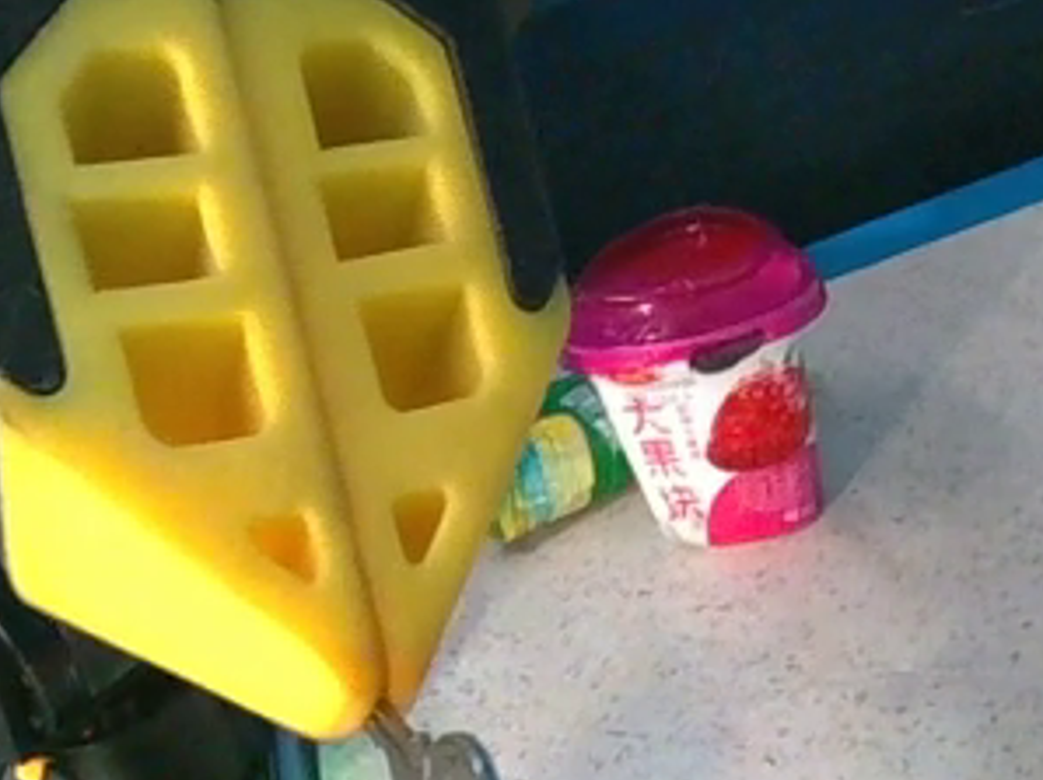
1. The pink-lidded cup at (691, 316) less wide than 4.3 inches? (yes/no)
Yes
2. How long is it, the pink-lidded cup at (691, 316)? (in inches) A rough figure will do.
5 inches
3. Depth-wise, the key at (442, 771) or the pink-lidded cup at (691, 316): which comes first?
The key
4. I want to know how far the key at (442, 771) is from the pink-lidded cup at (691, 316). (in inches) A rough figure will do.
15 inches
